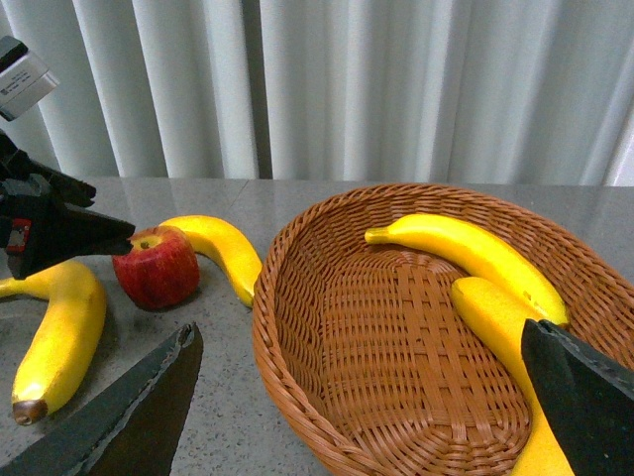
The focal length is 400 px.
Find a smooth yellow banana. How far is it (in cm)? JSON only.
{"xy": [214, 238], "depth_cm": 38.7}
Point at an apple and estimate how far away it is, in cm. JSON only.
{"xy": [159, 273], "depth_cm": 32.4}
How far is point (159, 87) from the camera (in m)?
0.57
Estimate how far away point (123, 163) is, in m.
0.64
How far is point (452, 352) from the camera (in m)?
0.28
